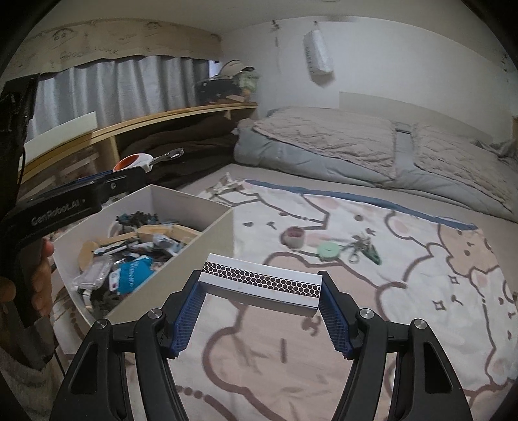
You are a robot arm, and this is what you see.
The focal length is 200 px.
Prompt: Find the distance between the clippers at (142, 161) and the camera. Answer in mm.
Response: about 156 mm

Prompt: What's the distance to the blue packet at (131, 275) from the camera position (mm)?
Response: about 231 mm

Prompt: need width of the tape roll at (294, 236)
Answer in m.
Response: about 0.052 m

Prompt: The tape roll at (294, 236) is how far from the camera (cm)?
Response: about 42.7 cm

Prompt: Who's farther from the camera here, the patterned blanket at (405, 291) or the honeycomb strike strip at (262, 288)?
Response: the patterned blanket

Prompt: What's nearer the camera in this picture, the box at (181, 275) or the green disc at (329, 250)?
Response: the box

